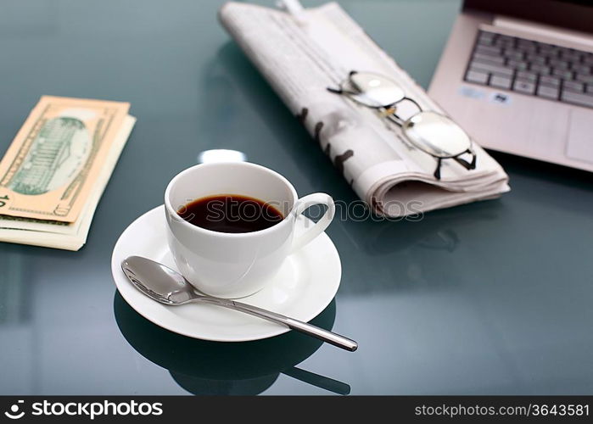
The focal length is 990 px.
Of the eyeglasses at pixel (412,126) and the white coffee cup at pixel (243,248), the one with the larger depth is the eyeglasses.
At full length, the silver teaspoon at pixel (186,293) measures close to 6.1 inches.
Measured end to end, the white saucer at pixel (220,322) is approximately 5.5 inches.
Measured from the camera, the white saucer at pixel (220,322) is 23.6 inches away.
